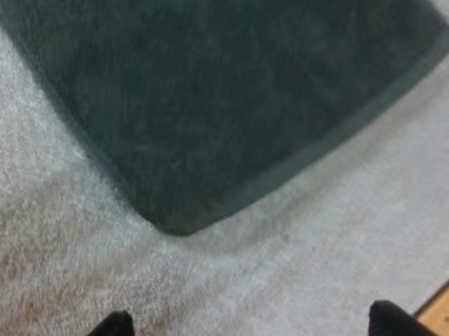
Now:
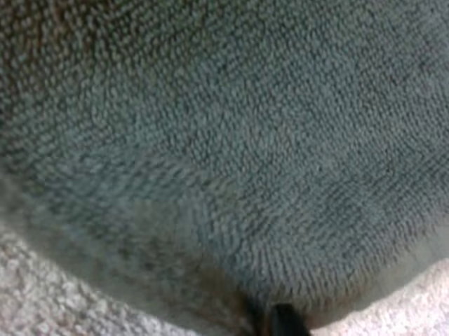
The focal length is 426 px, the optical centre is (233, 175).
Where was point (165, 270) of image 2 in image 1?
[143, 166]
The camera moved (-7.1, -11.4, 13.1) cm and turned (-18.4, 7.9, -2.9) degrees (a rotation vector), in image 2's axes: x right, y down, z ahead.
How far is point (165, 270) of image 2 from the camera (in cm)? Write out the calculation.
Same point in image 1: (143, 166)
Lens distortion: small
With the camera's turn undone = (143, 166) rotated by (18.4, -7.9, 2.9) degrees = (75, 13)
Parallax in y = 13 − 270 = -257 px
Pixels from centre = 13 − 175 = -162 px
Depth = (focal length × move down − pixels from centre × move ahead) / parallax = (426 × (-11.4) − (-162) × 13.1) / (-257) = (-4856.4 − (-2122.2)) / (-257) = -2734.2 / (-257) = 10.6 cm
